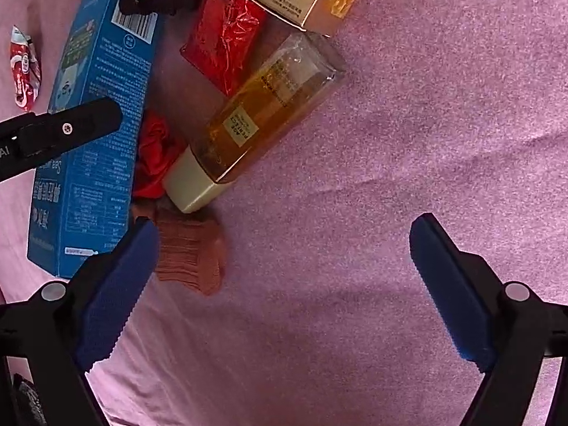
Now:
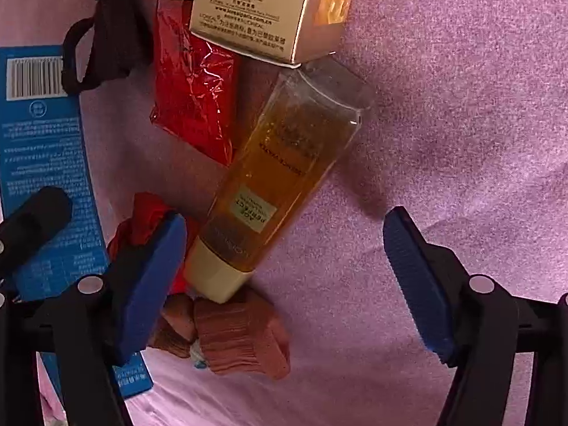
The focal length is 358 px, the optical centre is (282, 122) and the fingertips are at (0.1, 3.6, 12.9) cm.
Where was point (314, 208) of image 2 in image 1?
[282, 149]
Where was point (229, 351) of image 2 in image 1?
[178, 255]
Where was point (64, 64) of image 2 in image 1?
out of view
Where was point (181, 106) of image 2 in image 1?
[209, 46]
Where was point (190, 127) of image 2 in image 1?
[211, 63]
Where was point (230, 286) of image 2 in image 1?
[198, 197]
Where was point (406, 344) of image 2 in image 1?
[324, 295]
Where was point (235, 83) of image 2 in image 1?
[255, 38]
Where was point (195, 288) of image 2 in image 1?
[167, 195]
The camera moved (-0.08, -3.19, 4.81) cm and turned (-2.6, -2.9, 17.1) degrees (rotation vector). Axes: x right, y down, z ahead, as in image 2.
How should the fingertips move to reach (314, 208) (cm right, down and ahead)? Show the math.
Match in image 1: (282, 149)
Lens distortion: small
Without the rotation = (282, 149) rotated by (2.6, 2.9, -17.1) degrees = (305, 129)
Disparity in y = 129 - 208 = -79 px
Pixels from centre = 129 - 122 = 7 px
Depth = (focal length * move down - pixels from centre * move ahead) / disparity = (358 * (-3.19) - 7 * 4.81) / (-79) = (-1142.02 - 33.67) / (-79) = -1175.69 / (-79) = 14.9 cm
Right of the camera = (x - centre x) * depth / focal length = (314 - 282) * 14.9 / 358 = 1.3 cm
Down from the camera = (y - centre y) * depth / focal length = (208 - 122) * 14.9 / 358 = 3.6 cm
From the fingertips = (right, down, depth) - fingertips = (1.3, 3.6, 14.9) - (0.1, 3.6, 12.9) = (1.2, 0.0, 2.0) cm
Between the fingers? no
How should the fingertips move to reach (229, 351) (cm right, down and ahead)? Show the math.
Match in image 1: (178, 255)
Lens distortion: too large to triangulate
Estimated depth ~ 14.9 cm
Right of the camera ~ -2.6 cm
Down from the camera ~ 11.3 cm
From the fingertips = (right, down, depth) - fingertips = (-2.6, 11.3, 14.9) - (0.1, 3.6, 12.9) = (-2.7, 7.7, 2.0) cm
Between the fingers? no
